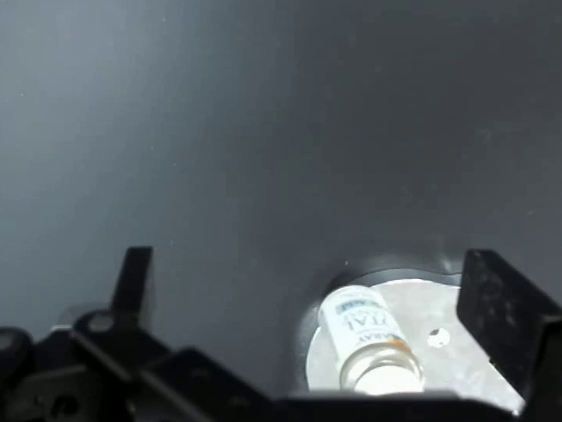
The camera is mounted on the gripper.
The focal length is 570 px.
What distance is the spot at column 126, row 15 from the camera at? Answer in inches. 14
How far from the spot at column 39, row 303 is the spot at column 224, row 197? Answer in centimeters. 17
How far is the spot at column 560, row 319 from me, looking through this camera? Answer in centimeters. 13
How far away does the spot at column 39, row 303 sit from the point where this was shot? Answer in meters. 0.43
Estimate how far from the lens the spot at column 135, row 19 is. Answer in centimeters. 36
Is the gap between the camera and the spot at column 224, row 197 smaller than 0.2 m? No.
